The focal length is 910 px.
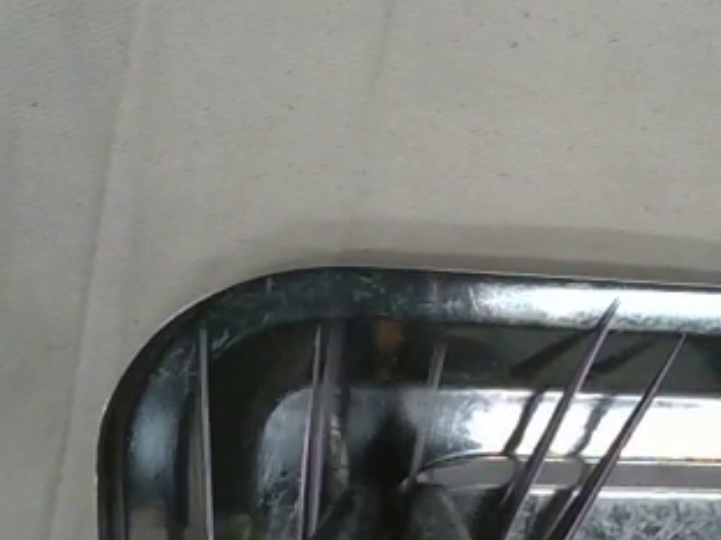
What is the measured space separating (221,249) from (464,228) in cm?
3.6

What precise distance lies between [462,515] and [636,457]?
31mm

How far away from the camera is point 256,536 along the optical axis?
5.78 inches

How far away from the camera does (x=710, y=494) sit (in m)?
0.147

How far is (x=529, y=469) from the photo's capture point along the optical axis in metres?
0.145

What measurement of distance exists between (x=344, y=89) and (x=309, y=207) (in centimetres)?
1.8

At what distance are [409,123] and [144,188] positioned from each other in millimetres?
39

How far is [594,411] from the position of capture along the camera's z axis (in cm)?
14.3

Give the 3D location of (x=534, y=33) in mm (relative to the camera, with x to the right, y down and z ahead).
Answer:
(25, -33, 130)

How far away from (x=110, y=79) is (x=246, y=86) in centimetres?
1.9

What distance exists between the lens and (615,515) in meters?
0.148

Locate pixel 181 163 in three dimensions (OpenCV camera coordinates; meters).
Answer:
(-0.025, -0.015, 0.134)

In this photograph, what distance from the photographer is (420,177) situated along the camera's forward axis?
13.4cm

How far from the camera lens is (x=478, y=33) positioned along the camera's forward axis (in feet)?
0.426

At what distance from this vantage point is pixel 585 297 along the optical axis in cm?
13.6

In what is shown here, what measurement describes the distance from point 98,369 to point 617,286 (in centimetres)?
8.0

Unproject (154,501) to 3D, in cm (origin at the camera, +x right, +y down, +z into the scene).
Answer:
(-3.2, 3.6, 14.2)

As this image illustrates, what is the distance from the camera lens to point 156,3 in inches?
5.07
